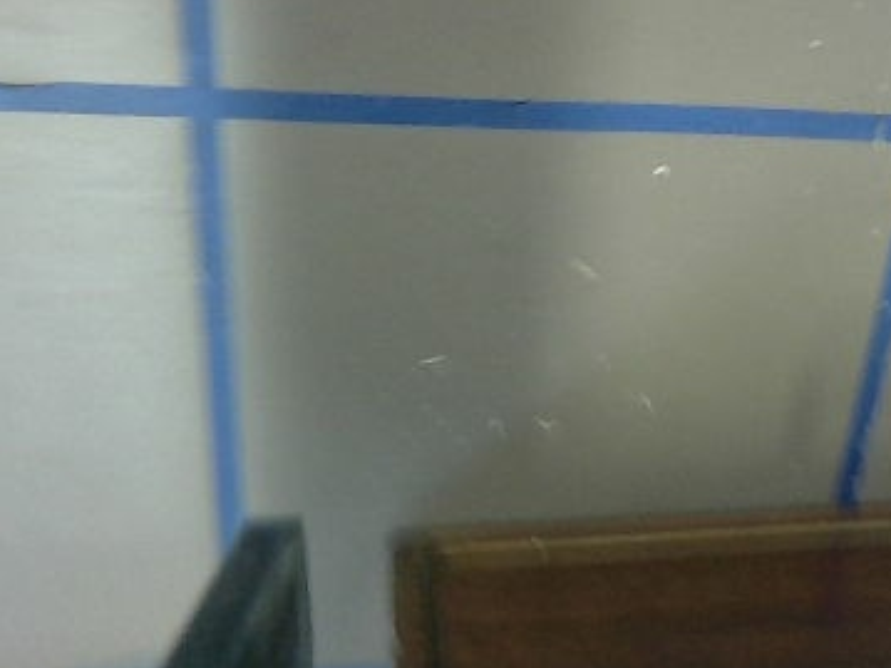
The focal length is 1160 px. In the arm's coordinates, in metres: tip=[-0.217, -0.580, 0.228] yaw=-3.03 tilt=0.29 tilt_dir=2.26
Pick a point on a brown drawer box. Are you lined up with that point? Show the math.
Brown drawer box: at (753, 627)
Where the gripper would land: (499, 59)
Error right in the picture ~ 0.074 m
Error up in the picture ~ -0.190 m
Picture right, in the arm's axes = (cos(yaw), sin(yaw)) = (cos(-3.03), sin(-3.03)) = (-0.994, -0.111)
Picture up, in the arm's axes = (-sin(yaw), cos(yaw)) = (0.111, -0.994)
Move = error right * picture right + error up * picture up = 0.074 * (-0.994, -0.111) + (-0.190) * (0.111, -0.994) = (-0.095, 0.181) m
Target = tip + move = (-0.217, -0.580) + (-0.095, 0.181) = (-0.312, -0.399) m
Distance to move = sqrt((-0.095)**2 + 0.181**2) = 0.204 m
Lined up (within 0.02 m)? 0.204 >= 0.02, so no
